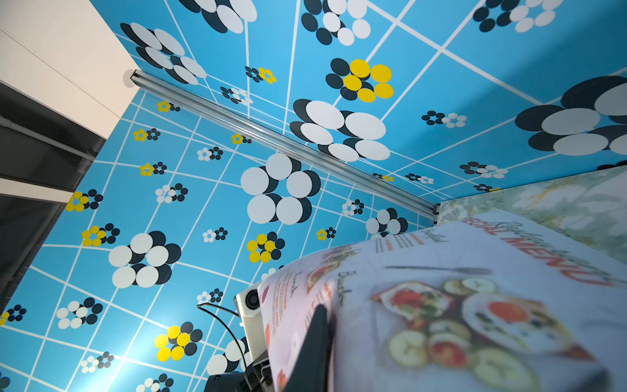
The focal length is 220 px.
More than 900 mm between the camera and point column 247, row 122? No.
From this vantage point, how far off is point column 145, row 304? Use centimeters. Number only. 52.8
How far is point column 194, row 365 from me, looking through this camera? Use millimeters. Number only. 535
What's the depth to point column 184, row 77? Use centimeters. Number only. 54.3
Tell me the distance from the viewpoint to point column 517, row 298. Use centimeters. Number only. 7.2
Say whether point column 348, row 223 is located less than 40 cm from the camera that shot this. No.
